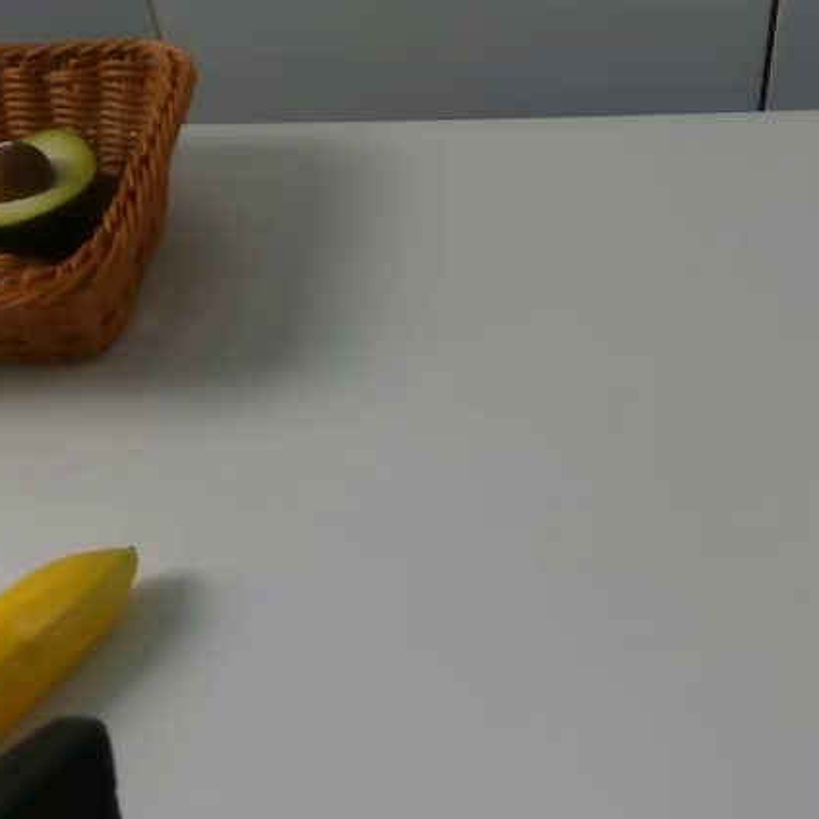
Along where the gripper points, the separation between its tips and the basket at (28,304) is 35.9 cm.
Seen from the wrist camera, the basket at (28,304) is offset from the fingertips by 20.2 cm left.
